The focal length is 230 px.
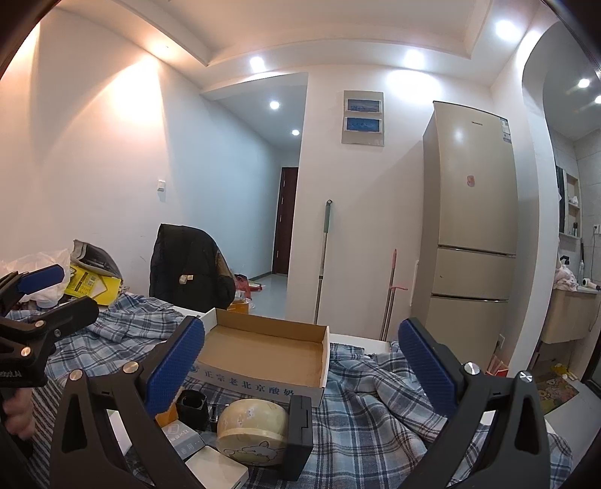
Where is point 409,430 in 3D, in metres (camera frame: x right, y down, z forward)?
(0.125, 0.203, 0.180)

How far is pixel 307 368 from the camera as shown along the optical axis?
13.60 inches

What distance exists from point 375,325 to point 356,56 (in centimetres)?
218.5

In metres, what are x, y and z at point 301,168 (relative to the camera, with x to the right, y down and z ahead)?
(0.013, -0.630, 1.690)

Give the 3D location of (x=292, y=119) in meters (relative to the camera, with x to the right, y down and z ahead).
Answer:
(-0.091, -1.821, 2.829)

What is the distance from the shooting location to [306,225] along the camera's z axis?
1.69m

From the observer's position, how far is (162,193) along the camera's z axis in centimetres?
185.7

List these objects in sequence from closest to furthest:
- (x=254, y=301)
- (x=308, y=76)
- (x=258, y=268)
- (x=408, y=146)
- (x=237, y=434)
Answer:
(x=237, y=434) < (x=408, y=146) < (x=308, y=76) < (x=254, y=301) < (x=258, y=268)

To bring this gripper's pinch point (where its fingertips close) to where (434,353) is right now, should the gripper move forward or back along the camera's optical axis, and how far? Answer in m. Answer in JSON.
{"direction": "back", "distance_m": 0.059}

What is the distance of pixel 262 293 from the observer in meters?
3.30

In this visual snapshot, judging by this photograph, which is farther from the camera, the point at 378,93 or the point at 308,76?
the point at 308,76

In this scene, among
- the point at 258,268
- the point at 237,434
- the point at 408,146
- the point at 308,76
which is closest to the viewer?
the point at 237,434

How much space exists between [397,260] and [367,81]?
1476 mm

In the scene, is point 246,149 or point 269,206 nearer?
point 246,149

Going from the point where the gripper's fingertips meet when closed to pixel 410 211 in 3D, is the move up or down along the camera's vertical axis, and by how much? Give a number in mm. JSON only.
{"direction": "up", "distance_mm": 313}

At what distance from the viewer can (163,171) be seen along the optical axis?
5.929ft

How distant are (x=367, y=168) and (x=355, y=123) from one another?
38.0cm

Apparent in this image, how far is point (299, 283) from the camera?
1.72 m

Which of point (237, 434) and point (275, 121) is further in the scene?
point (275, 121)

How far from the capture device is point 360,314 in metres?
1.59

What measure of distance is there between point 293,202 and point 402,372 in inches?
171.82

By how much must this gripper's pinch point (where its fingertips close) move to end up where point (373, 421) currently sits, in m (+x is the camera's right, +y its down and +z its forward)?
(0.091, 0.175, 0.091)

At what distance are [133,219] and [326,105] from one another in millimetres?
1867

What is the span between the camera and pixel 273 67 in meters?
1.66

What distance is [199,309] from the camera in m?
1.41

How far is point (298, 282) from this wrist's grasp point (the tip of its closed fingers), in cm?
160.5

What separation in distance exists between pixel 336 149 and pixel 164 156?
61.73 inches
